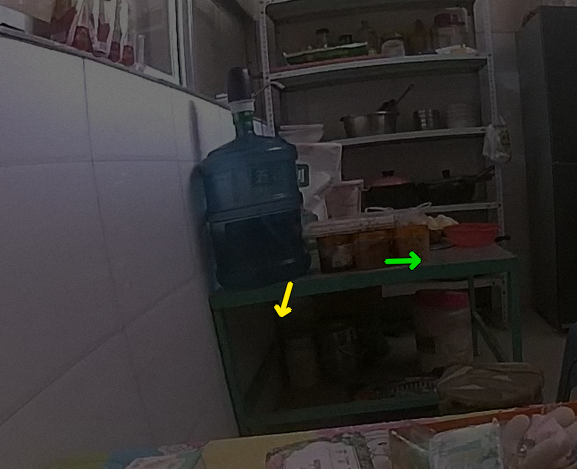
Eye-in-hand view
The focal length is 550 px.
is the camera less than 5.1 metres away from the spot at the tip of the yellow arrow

Yes

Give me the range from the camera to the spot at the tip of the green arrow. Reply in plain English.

The estimated depth of the spot at the tip of the green arrow from the camera is 1.41 metres.

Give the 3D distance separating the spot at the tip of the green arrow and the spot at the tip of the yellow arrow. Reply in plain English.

A straight line from the spot at the tip of the green arrow to the spot at the tip of the yellow arrow would be 0.94 metres long.

